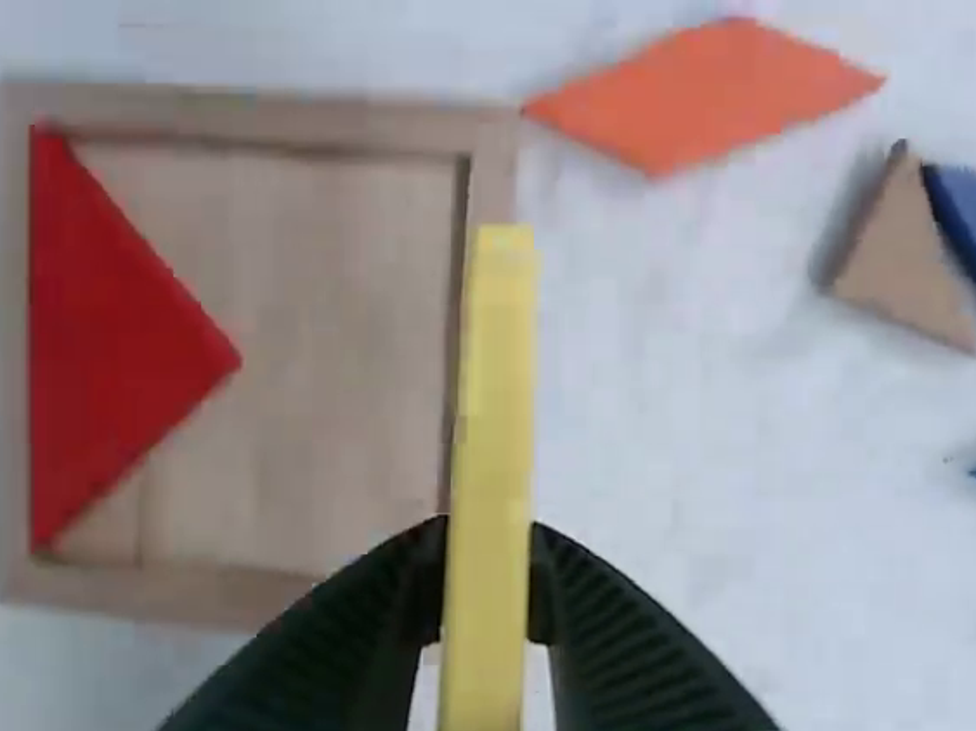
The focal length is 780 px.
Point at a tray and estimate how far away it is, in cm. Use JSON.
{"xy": [245, 113], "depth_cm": 17.0}
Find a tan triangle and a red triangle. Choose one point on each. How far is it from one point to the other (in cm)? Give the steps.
Tan triangle: pixel (905, 258), depth ≈ 16.6 cm
Red triangle: pixel (110, 328), depth ≈ 17.9 cm
Offset across the image ≈ 17.5 cm
Depth offset = 17.9 − 16.6 = 1.3 cm
Straight-line distance = √(offset across the image² + depth offset²) = √(17.5² + 1.3²) = 17.5 cm
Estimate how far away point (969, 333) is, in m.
0.17
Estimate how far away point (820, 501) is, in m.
0.18
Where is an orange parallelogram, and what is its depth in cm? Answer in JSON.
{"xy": [708, 89], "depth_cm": 16.5}
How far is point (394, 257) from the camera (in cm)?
17.6
